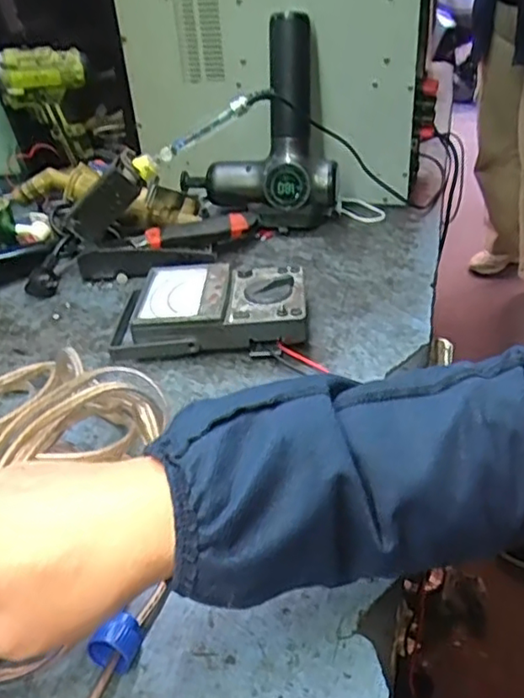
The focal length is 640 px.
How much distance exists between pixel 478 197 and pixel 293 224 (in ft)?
6.033

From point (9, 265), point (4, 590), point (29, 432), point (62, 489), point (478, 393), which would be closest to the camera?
point (4, 590)

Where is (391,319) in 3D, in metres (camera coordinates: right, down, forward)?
(0.132, -0.031, 0.648)

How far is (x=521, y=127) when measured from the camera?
2314 millimetres

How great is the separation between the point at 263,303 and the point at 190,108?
43.0 cm

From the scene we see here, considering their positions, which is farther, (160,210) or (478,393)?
(160,210)

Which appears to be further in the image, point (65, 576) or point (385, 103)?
point (385, 103)

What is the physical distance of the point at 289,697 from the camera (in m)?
0.345

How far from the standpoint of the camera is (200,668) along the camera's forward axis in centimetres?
36.5

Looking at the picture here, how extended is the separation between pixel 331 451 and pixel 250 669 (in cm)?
15.4

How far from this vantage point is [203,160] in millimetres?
914

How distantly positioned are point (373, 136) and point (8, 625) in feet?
2.515

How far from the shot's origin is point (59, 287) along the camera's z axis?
0.757 m

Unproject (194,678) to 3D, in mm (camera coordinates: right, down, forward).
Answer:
(-39, 188, 360)

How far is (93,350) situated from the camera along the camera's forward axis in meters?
0.645

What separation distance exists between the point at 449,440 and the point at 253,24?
2.216 ft

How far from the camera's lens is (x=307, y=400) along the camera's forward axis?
316mm

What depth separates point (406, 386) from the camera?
33.7cm

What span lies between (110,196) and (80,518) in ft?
1.736

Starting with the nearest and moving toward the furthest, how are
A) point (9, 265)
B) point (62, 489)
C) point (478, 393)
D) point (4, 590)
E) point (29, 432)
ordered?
point (4, 590), point (62, 489), point (478, 393), point (29, 432), point (9, 265)

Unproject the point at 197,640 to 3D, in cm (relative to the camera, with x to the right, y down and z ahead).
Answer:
(-3.9, 17.4, 37.9)

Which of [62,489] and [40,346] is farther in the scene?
[40,346]

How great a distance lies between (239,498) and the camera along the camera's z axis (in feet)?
0.925
